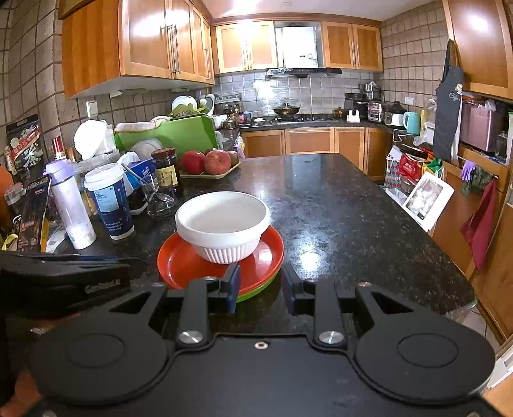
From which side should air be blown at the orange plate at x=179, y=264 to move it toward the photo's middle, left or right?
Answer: left
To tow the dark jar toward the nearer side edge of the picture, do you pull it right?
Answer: no
